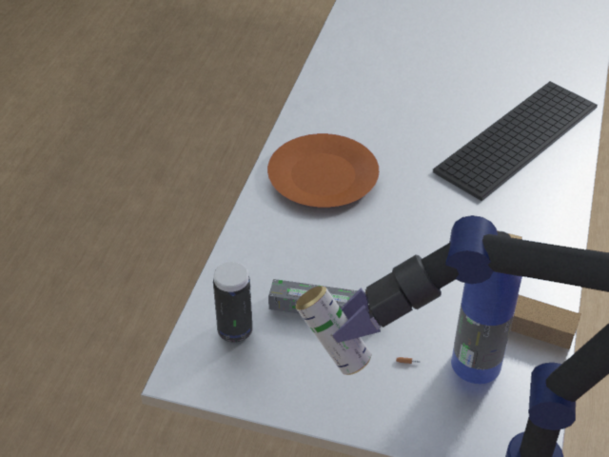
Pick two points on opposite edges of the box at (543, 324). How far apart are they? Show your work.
True size ≈ 6.5 cm
Endpoints: (539, 339), (550, 304)
Size in the image = √((550 - 539)² + (339 - 304)²) = 37 px
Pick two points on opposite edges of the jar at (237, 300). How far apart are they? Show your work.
True size ≈ 6.0 cm
Endpoints: (215, 302), (250, 300)
Size in the image = √((250 - 215)² + (302 - 300)²) = 35 px
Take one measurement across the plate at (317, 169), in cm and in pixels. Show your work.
True size ≈ 23.3 cm
Endpoints: (267, 169), (379, 169)
Size in the image = 379 - 267 = 112 px
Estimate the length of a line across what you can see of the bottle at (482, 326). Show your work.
True size ≈ 8.4 cm
Endpoints: (458, 321), (509, 332)
Size in the image = √((509 - 458)² + (332 - 321)²) = 52 px
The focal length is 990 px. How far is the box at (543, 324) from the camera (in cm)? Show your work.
Distance = focal length · true size / size in the image = 990 · 6.5 / 37 = 173.9 cm
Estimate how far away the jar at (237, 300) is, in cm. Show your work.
Distance = focal length · true size / size in the image = 990 · 6.0 / 35 = 169.7 cm
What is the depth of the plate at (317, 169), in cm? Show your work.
Distance = focal length · true size / size in the image = 990 · 23.3 / 112 = 206.0 cm
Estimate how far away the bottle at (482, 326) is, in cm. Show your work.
Distance = focal length · true size / size in the image = 990 · 8.4 / 52 = 159.9 cm
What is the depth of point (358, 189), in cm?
203.9
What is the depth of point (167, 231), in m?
3.273
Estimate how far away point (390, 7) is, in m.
2.558
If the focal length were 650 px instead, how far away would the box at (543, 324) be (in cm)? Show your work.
Distance = focal length · true size / size in the image = 650 · 6.5 / 37 = 114.2 cm
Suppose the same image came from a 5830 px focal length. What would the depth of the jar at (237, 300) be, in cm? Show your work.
Distance = focal length · true size / size in the image = 5830 · 6.0 / 35 = 999.4 cm
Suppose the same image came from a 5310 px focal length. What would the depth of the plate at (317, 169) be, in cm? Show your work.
Distance = focal length · true size / size in the image = 5310 · 23.3 / 112 = 1104.7 cm
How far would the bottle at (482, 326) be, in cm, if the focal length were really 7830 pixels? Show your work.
Distance = focal length · true size / size in the image = 7830 · 8.4 / 52 = 1264.8 cm
